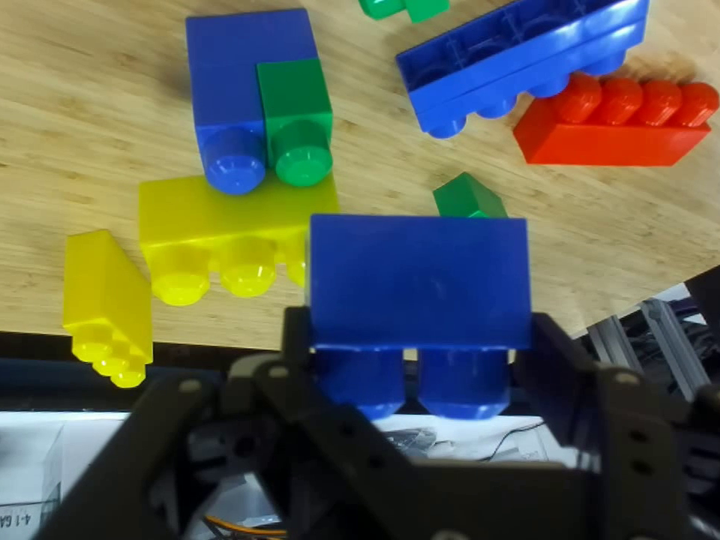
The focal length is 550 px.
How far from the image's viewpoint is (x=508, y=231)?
0.163 metres

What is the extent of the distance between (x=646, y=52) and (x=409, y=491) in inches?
14.95

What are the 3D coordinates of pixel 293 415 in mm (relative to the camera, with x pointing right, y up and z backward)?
(-12, -26, -99)

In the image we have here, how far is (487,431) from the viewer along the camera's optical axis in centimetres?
105.0

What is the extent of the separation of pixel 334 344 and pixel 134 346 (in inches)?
12.36

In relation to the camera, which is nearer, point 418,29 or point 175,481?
point 175,481

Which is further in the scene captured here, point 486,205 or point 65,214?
point 486,205

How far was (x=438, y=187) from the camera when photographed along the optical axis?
1.462ft

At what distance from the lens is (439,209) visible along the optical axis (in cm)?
44.5

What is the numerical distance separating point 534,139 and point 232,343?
1.344 feet

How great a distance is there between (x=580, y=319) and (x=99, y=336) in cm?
65.6

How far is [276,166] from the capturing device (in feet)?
0.823

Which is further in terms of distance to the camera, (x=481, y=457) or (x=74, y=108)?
(x=481, y=457)

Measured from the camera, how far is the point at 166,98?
1.024ft

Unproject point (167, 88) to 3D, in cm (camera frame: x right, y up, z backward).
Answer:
(-11.0, 10.3, -30.7)

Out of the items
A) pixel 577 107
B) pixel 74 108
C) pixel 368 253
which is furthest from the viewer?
pixel 577 107

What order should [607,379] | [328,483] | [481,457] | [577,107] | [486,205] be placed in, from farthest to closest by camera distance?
[481,457]
[486,205]
[577,107]
[607,379]
[328,483]

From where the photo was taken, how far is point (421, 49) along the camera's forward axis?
0.321 metres

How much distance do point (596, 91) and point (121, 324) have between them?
0.361 m

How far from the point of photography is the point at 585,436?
133 millimetres

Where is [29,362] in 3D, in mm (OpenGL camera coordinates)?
(-366, -103, -587)

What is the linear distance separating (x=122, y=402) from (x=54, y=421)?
0.074 meters

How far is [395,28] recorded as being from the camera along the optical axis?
309 mm
